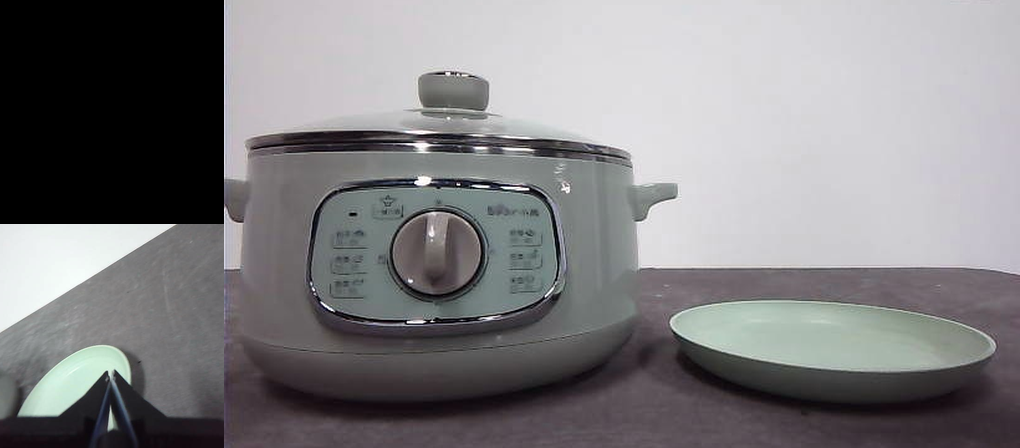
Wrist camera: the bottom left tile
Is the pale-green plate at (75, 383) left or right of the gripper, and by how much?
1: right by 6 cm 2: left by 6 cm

2

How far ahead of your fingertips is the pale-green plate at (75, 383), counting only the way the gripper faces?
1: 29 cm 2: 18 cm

2

